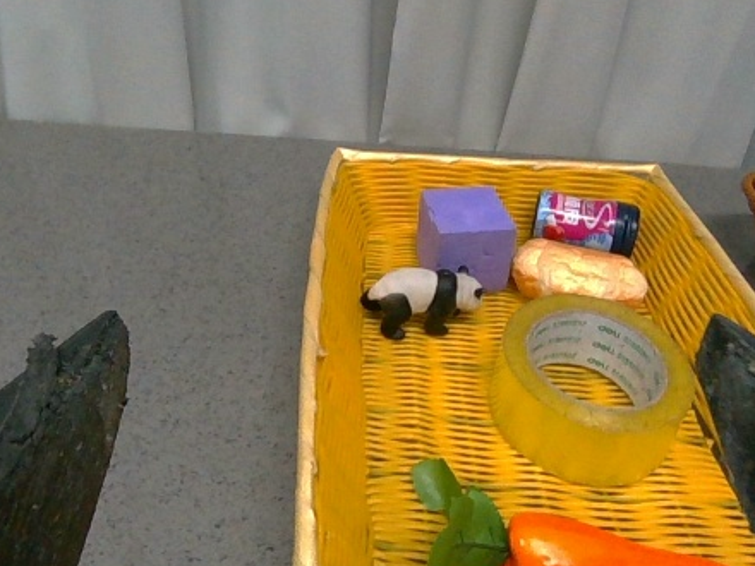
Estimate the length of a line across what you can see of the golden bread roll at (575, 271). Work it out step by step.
Real size ≈ 9.2 cm
Opposite edges: (514, 266), (644, 277)
Size in pixels = √((644 − 514)² + (277 − 266)²) = 130 px
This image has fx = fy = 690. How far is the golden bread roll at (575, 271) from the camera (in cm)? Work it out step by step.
Distance = focal length × real size / size in pixels = 690 × 9.2 / 130 = 48.8 cm
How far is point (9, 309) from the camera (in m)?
0.501
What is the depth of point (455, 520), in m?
0.318
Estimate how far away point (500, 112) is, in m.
0.713
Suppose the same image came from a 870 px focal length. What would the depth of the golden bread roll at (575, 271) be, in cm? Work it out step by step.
Distance = focal length × real size / size in pixels = 870 × 9.2 / 130 = 61.6 cm
